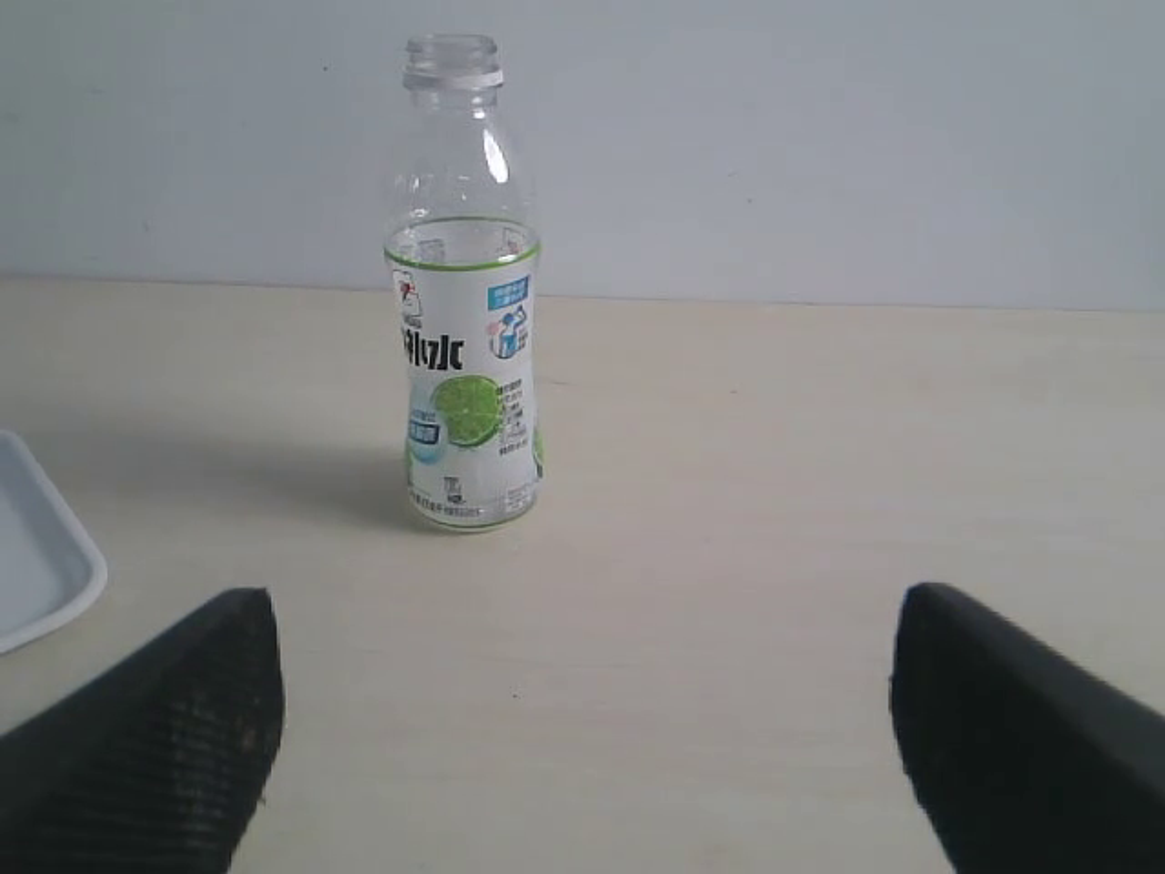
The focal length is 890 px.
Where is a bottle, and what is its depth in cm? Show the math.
Pixel: (463, 244)
Edge pixels: (460, 35), (464, 528)
Apparent size = sqrt((464 - 460)^2 + (528 - 35)^2) = 493 px
Real size: about 22.2 cm
Depth = focal length * real size / apparent size = 890 * 22.2 / 493 = 40.1 cm
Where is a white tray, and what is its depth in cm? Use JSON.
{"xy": [50, 563], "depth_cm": 42.2}
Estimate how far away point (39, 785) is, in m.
0.068
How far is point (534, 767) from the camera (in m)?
0.329
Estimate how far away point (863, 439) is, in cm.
52.5
